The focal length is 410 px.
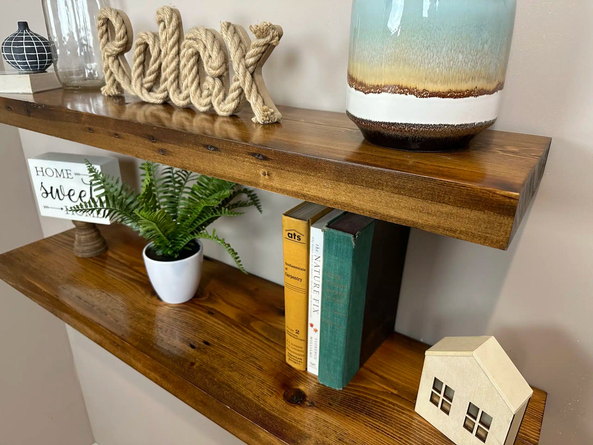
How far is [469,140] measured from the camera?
0.42m

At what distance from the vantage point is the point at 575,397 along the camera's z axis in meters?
0.57

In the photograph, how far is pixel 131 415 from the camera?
4.30 feet

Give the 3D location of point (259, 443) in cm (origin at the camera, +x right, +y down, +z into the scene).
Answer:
(-5, 28, 53)

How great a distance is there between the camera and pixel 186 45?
0.58 metres

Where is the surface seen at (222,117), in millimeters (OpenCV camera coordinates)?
(-103, -146, 571)

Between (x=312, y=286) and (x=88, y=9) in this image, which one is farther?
(x=88, y=9)

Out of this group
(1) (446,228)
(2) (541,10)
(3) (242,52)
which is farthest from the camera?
(3) (242,52)

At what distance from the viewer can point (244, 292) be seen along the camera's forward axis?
798 millimetres

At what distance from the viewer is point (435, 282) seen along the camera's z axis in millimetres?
628

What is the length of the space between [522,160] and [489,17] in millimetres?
132

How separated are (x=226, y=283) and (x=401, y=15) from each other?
61 centimetres

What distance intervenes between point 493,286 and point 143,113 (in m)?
0.56

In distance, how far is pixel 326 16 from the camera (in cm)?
58

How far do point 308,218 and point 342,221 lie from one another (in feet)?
0.14

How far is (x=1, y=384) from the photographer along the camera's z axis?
1.29m

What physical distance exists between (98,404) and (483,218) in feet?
5.12

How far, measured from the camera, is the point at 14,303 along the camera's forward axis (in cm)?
130

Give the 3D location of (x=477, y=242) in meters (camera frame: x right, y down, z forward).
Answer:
(0.14, 0.02, 0.32)

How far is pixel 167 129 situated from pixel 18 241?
1.07 m

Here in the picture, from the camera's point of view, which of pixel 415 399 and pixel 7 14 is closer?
pixel 415 399

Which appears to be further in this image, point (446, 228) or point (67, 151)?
point (67, 151)

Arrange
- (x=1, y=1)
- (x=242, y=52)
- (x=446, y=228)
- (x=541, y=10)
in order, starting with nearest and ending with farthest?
(x=446, y=228) → (x=541, y=10) → (x=242, y=52) → (x=1, y=1)
